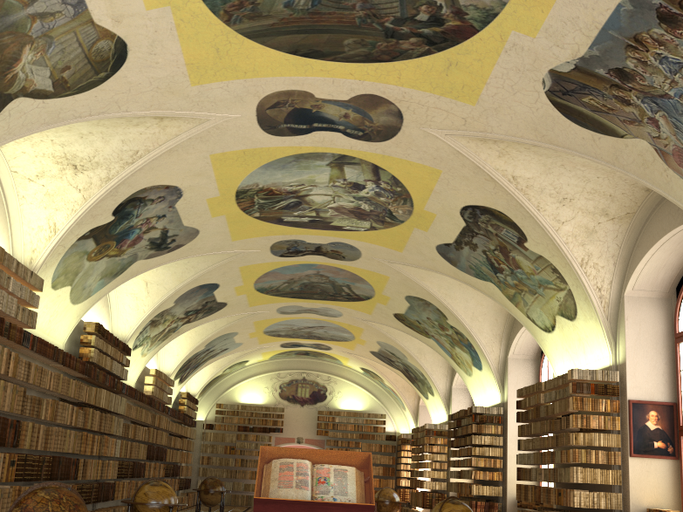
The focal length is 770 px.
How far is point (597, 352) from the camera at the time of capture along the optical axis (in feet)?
49.3

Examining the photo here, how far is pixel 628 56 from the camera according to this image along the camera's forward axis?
9300mm

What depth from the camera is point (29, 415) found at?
43.9 feet

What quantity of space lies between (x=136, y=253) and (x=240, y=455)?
2304 centimetres

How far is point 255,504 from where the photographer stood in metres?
7.79

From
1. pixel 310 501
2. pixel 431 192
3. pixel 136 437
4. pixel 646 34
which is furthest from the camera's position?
pixel 136 437

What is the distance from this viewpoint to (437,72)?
1120 cm

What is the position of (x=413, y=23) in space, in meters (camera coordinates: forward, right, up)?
(10.19, 0.92, 3.00)

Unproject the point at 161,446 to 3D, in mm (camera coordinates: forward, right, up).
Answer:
(30241, -7157, -7567)

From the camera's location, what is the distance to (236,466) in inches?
1453

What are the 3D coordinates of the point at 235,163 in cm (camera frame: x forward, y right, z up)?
(1462, -199, 174)

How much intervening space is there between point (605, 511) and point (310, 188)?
8474mm

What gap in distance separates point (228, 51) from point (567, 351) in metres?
9.76

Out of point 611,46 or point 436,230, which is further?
point 436,230

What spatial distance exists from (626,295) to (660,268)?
788 millimetres

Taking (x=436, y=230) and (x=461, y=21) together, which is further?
(x=436, y=230)

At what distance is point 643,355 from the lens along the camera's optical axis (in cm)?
1406

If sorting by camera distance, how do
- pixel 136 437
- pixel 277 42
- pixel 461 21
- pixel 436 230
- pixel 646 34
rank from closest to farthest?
1. pixel 646 34
2. pixel 461 21
3. pixel 277 42
4. pixel 436 230
5. pixel 136 437

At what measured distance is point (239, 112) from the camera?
12.7 m

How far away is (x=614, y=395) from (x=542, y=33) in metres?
7.09

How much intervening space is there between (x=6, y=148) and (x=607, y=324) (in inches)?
435

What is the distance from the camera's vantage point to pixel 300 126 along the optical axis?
13346mm

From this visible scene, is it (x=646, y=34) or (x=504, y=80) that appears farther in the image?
(x=504, y=80)
